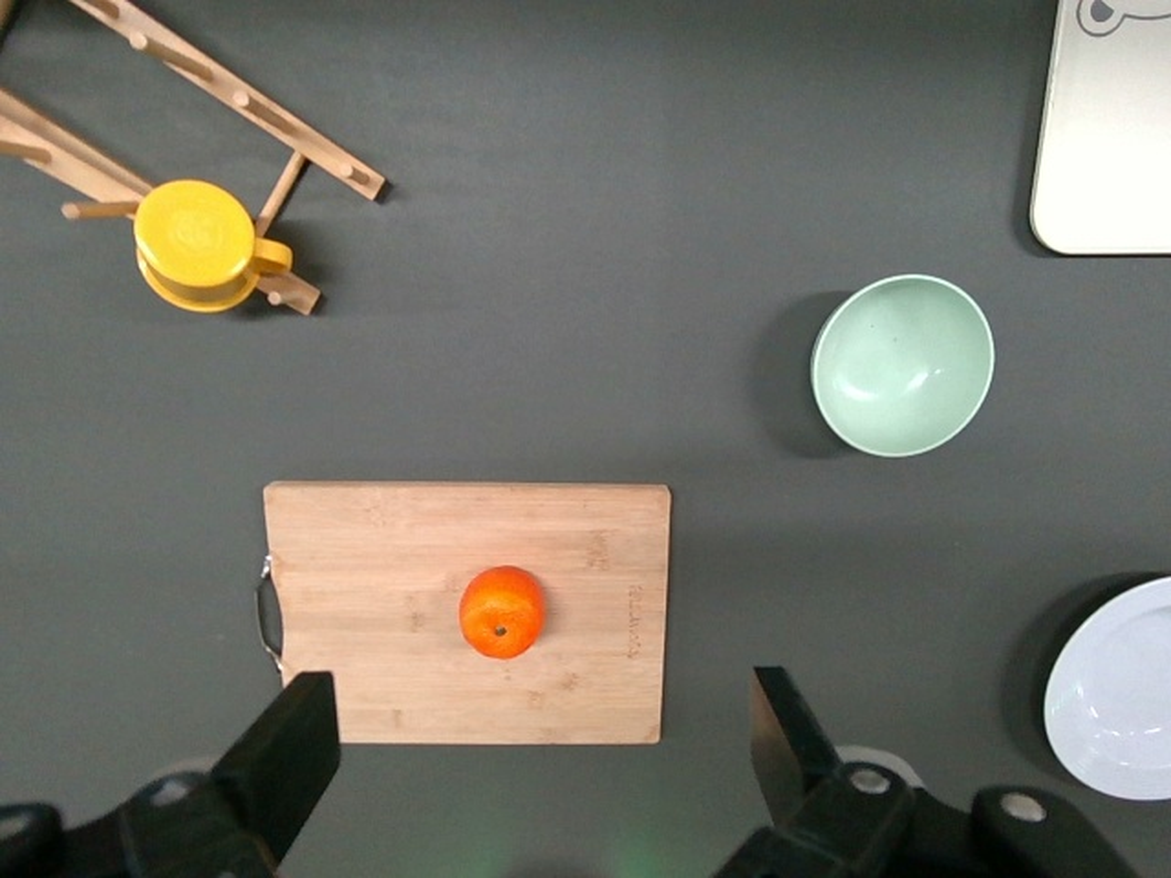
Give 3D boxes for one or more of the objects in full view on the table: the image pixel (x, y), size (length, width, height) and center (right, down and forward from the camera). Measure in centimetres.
- light green bowl: [904, 363], [12.8, 12.4, 4.9], [24.0, -5.5, 54.6] cm

